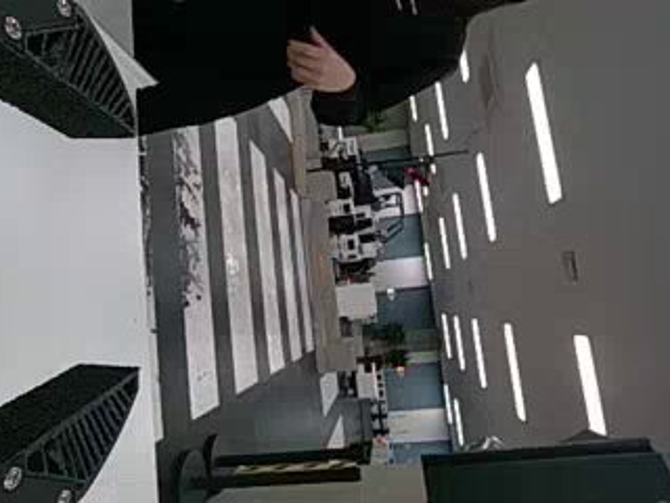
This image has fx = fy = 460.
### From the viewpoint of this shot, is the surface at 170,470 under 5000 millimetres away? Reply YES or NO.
YES

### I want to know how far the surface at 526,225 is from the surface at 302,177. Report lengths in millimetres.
Somewhere around 3219 millimetres.

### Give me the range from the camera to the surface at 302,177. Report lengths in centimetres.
It's about 684.5 centimetres away.

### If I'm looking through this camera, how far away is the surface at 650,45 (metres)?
I'd estimate 2.611 metres.

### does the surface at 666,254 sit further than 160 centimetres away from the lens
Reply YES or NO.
YES

